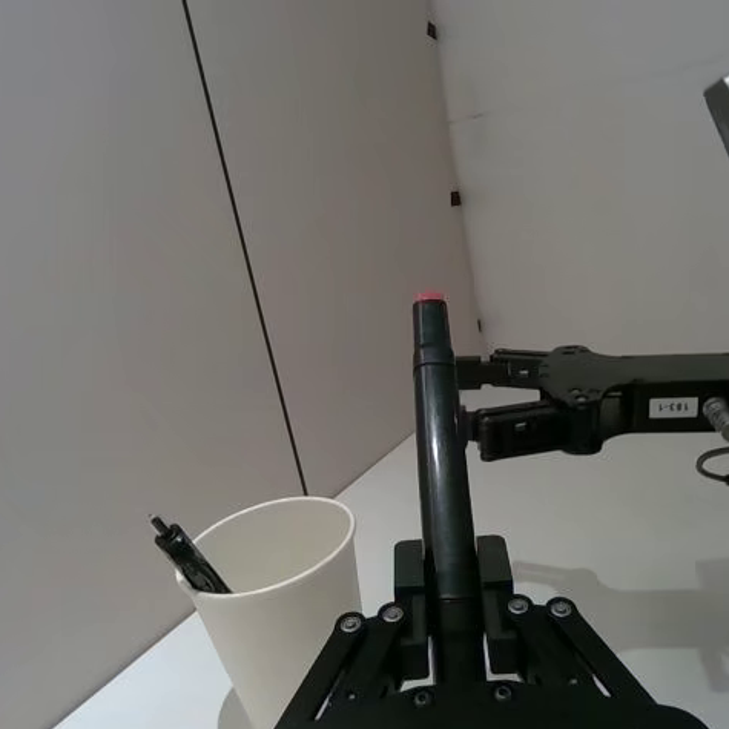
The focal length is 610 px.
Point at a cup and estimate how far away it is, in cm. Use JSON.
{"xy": [283, 557], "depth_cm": 34.4}
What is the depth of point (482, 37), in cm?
72.4
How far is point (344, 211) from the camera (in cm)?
61.4
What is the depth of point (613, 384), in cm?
28.0
